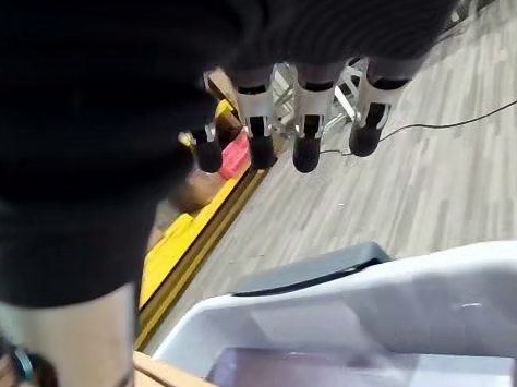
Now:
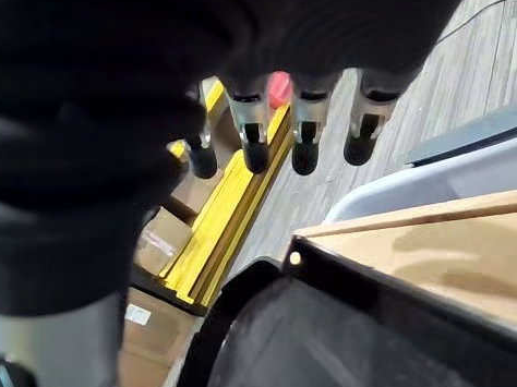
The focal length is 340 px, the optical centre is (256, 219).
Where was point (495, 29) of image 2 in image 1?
[404, 148]
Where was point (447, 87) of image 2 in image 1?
[362, 190]
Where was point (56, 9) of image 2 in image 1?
on the gripper
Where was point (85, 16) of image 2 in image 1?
on the gripper
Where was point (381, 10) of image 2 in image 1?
on the gripper
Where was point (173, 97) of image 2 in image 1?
on the gripper
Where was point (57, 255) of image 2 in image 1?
on the gripper
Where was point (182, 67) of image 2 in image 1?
on the gripper
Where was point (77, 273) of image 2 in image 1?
on the gripper
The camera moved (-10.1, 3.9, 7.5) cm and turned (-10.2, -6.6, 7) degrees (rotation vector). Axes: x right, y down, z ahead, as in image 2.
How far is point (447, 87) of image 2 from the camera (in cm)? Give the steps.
Match in image 1: (362, 190)
Lens distortion: small
With the camera's turn undone = (362, 190) rotated by (10.2, 6.6, -7) degrees = (403, 108)
Disparity in x = 403 - 447 = -44 px
Pixels from centre = 403 - 256 = 147 px
Depth = (focal length * move right - pixels from centre * move ahead) / disparity = (340 * (-10.1) - 147 * 7.5) / (-44) = (-3434 - 1102.5) / (-44) = -4536.5 / (-44) = 103.1 cm
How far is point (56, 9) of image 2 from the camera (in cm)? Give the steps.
Match in image 1: it moves with the camera, so can't triangulate
Depth by eye ≈ 4.6 cm
